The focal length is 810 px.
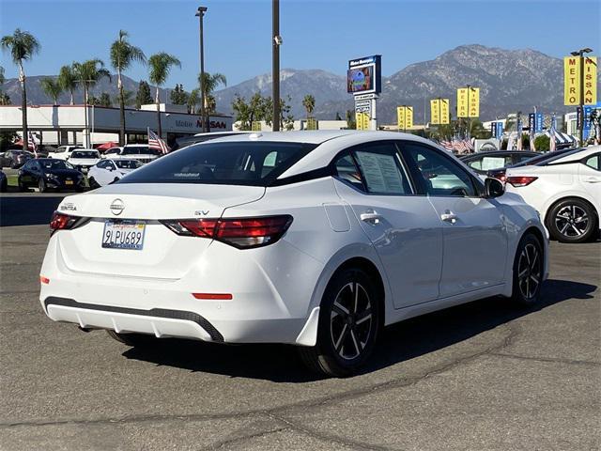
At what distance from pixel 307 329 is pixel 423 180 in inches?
73.4

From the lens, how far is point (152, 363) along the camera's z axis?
18.6 feet

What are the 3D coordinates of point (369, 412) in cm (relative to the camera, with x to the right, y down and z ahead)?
(39, 105, 457)

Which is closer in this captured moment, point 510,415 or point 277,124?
point 510,415

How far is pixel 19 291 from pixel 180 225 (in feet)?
14.2

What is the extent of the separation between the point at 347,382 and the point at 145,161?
3491 cm

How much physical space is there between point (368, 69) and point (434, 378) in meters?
33.7

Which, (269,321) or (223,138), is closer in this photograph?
(269,321)

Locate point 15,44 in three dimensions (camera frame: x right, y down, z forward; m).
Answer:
(-24.18, -15.34, 68.75)

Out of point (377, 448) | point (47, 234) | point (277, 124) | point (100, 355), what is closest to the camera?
point (377, 448)

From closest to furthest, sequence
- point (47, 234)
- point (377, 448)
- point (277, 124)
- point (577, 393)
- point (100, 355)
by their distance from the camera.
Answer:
point (377, 448), point (577, 393), point (100, 355), point (47, 234), point (277, 124)

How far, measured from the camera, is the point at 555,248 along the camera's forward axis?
1257 centimetres

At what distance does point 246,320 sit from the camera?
464cm

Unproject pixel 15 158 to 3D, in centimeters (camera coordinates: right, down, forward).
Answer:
(-2049, -483, 5825)

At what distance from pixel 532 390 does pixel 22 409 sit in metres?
3.04

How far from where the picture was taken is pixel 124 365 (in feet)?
18.4

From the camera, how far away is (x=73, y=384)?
5.12 meters

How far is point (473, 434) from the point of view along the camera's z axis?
166 inches

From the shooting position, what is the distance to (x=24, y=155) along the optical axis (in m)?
57.6

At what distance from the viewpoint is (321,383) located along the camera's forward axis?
5137 mm

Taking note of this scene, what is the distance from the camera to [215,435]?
418 centimetres

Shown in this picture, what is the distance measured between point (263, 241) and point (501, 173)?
33.5 ft

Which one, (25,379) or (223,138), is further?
(223,138)
